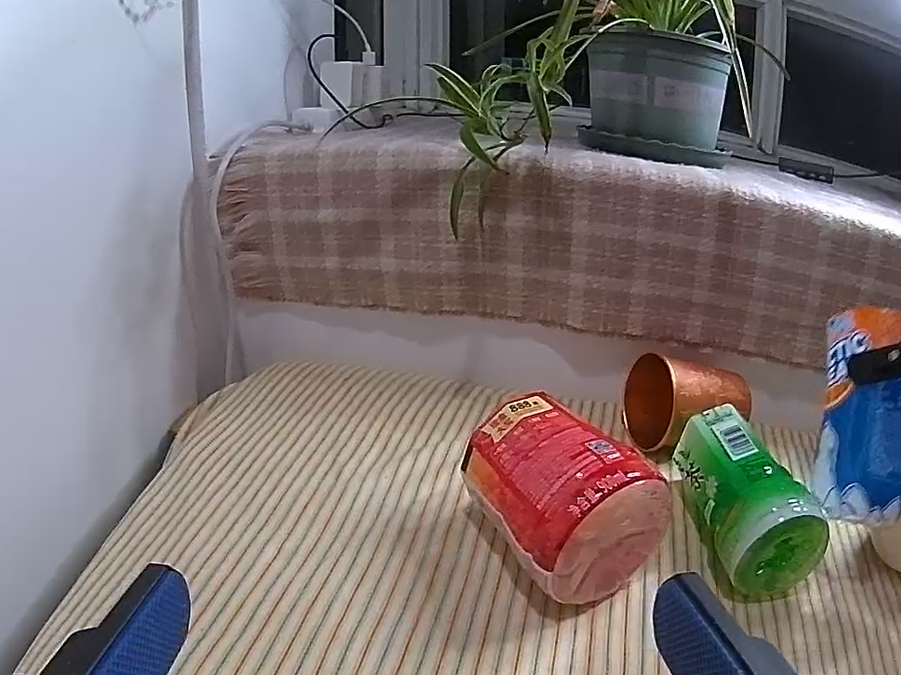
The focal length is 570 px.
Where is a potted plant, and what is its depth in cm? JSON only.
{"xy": [656, 77], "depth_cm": 40.1}
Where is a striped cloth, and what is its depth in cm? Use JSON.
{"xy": [322, 663], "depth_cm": 26.2}
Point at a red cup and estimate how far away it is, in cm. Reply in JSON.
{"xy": [563, 496], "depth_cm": 26.1}
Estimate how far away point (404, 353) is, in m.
0.501
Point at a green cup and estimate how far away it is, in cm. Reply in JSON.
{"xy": [749, 496], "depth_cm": 27.7}
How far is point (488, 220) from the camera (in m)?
0.413
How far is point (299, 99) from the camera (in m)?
0.580
